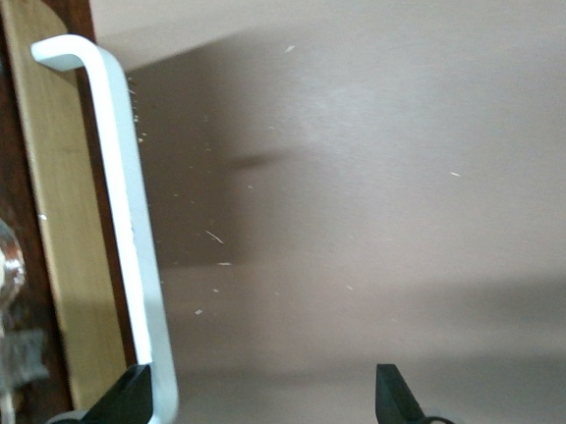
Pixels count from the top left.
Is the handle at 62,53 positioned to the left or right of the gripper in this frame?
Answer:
left
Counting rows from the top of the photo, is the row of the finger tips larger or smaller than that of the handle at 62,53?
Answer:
larger
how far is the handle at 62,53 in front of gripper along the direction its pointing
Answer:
0.8 cm
